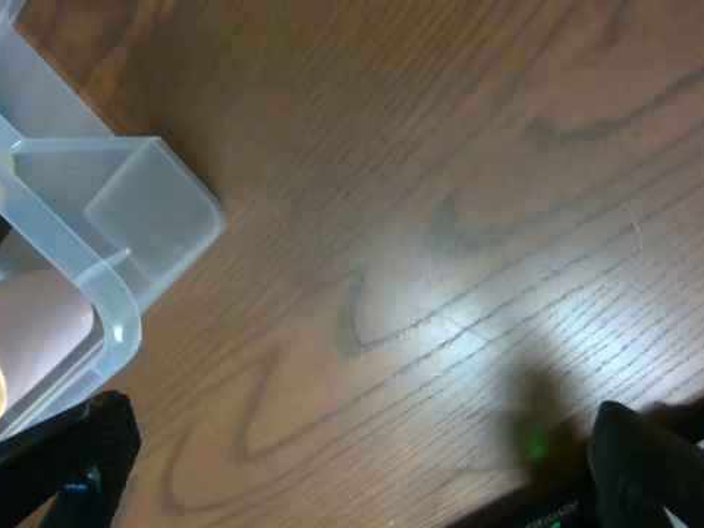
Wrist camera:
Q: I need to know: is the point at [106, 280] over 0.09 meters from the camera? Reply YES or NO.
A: YES
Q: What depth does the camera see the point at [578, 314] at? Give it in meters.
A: 0.279 meters
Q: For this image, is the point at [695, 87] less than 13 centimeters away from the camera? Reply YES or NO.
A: NO
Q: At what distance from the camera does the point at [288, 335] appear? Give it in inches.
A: 12.6 inches
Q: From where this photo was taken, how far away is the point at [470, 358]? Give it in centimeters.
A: 30.3 centimeters
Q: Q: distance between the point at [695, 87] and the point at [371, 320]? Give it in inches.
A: 8.3 inches
